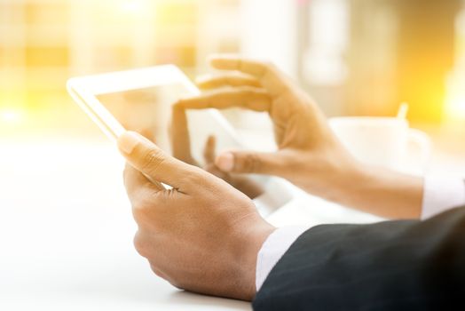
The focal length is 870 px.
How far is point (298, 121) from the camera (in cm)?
85.1
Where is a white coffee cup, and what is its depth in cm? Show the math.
Pixel: (384, 142)
Edges: (329, 123), (429, 156)
Span in pixels = √((429 - 329)² + (156 - 123)²) = 105 px
True span ≈ 11.2 cm
Distance from the camera = focal length × true span / span in pixels = 870 × 11.2 / 105 = 92.8 cm
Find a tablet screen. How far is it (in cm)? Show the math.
Pixel: (160, 119)
Edges: (96, 96), (240, 146)
Span in pixels = √((240 - 96)² + (146 - 96)²) = 152 px
True span ≈ 13.6 cm
Distance from the camera = focal length × true span / span in pixels = 870 × 13.6 / 152 = 77.8 cm
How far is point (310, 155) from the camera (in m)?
0.84
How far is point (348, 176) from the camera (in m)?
0.85
